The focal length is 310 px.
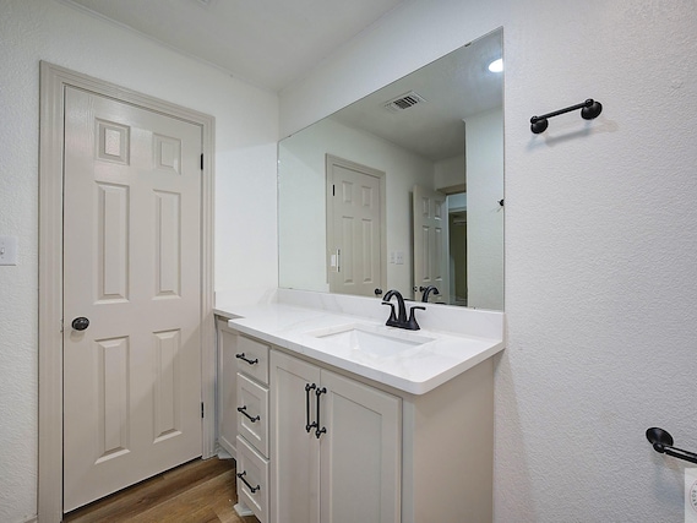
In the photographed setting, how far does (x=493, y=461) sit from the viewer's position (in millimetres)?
1150

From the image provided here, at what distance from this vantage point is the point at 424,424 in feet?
2.73

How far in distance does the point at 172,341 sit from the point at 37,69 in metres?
1.40

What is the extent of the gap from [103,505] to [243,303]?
116cm

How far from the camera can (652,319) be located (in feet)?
2.82

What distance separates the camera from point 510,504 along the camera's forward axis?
1.11 m

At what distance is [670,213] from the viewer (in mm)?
832

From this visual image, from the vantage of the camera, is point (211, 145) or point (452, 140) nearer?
point (452, 140)

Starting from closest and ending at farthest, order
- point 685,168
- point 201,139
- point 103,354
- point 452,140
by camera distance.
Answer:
point 685,168
point 452,140
point 103,354
point 201,139

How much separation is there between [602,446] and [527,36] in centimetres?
138

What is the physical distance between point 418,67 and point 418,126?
0.81 ft

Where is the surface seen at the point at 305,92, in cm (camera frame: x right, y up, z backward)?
(-28, 111, -204)

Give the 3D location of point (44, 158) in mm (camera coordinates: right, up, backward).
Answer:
(-1344, 456, -1394)

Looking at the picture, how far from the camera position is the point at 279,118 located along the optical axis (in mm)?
2258

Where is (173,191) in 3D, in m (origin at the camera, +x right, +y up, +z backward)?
(-0.99, 0.40, -1.77)

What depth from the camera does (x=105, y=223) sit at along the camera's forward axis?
1.56 meters

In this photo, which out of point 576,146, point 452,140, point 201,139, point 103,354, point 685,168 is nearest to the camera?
point 685,168

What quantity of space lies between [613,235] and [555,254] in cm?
16

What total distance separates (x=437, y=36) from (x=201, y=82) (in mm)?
1402

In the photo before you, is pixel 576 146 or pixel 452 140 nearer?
pixel 576 146

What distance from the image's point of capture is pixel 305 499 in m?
1.11

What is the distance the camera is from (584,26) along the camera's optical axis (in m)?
0.96
